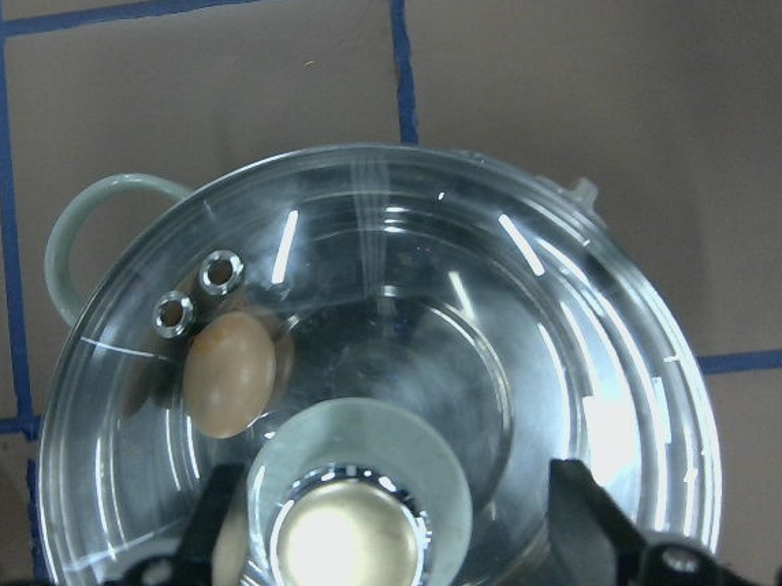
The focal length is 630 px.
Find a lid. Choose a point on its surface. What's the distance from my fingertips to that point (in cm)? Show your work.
Where the fingertips would meet: pixel (395, 491), depth ≈ 16.0 cm
Lid: pixel (555, 374), depth ≈ 28.8 cm
Forward = object depth − fingertip depth = 28.8 − 16.0 = 12.8 cm
Right of the fingertips ≈ 8.2 cm
Down from the fingertips ≈ -0.5 cm
Straight-line distance = √(forward² + right² + down²) = √(12.8² + 8.2² + (-0.5)²) = 15.2 cm
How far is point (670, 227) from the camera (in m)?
0.347
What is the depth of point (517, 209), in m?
0.228
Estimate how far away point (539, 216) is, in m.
0.227
